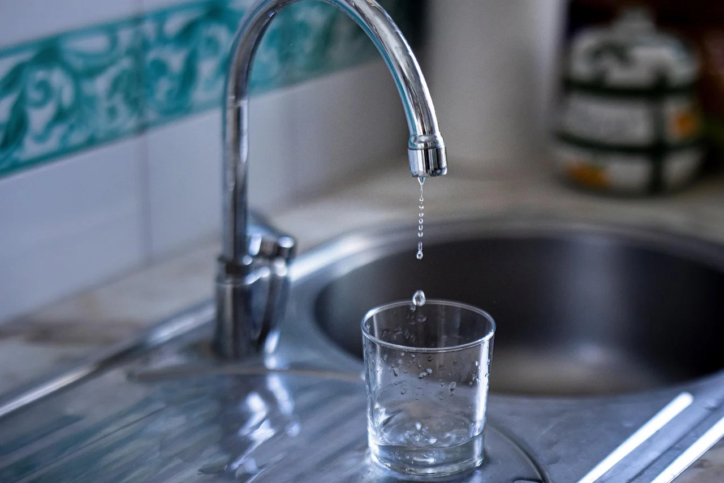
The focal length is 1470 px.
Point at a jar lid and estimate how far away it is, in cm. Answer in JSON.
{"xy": [631, 56], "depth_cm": 132.9}
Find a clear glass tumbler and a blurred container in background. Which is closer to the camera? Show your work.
Clear glass tumbler: pixel (427, 387), depth ≈ 91.7 cm
Blurred container in background: pixel (629, 110), depth ≈ 133.1 cm
Comparison: 91.7 < 133.1
Answer: clear glass tumbler
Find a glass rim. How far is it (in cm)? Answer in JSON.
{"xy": [429, 349], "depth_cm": 89.9}
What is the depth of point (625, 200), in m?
1.35
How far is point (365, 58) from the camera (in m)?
1.37
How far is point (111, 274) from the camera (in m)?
1.14
